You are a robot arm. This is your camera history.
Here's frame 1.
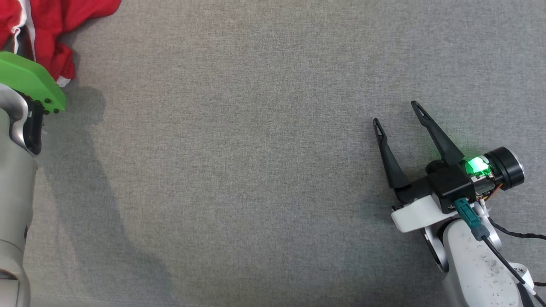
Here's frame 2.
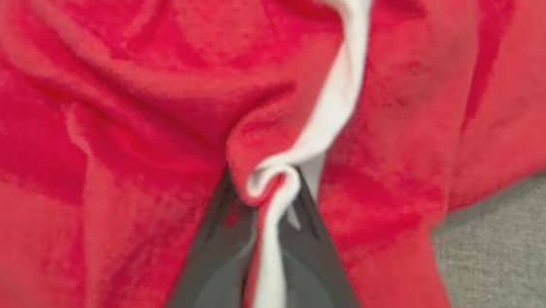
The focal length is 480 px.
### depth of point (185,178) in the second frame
~97mm

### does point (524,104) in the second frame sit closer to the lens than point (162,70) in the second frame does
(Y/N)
N

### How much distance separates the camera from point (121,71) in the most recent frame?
~91mm

